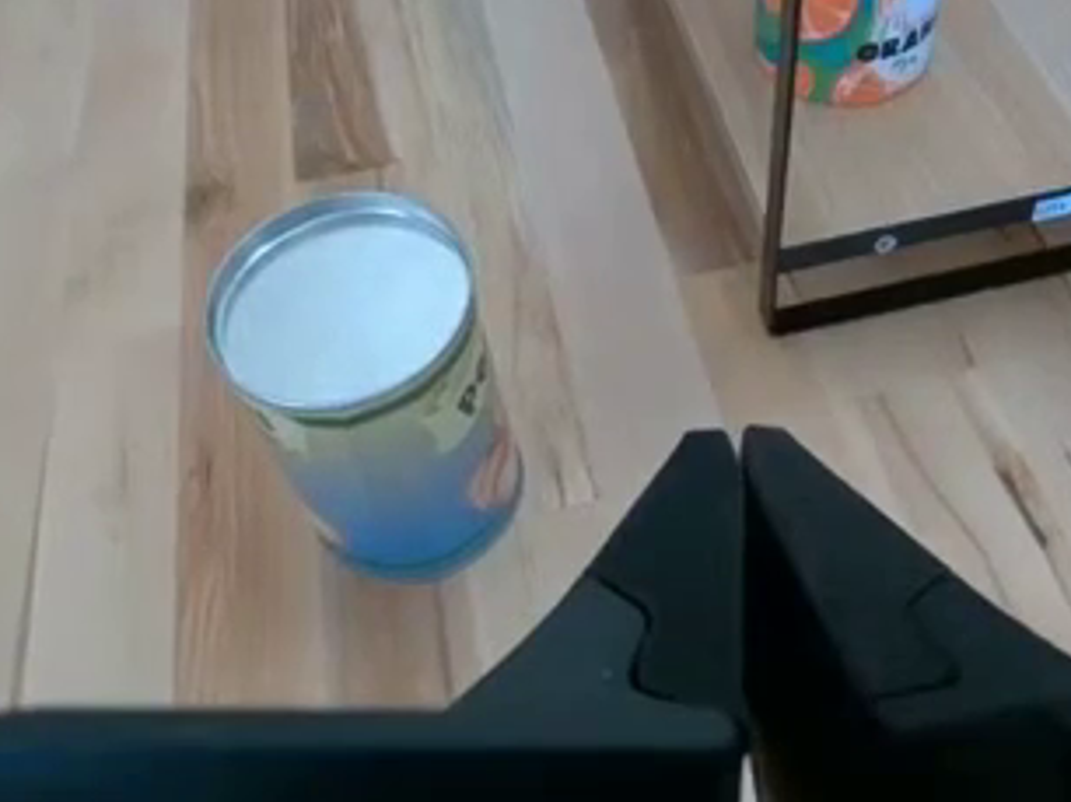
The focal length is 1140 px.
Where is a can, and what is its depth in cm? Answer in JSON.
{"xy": [344, 323], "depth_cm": 28.4}
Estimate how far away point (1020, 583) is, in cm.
32.8
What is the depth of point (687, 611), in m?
0.069
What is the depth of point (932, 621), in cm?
6.8
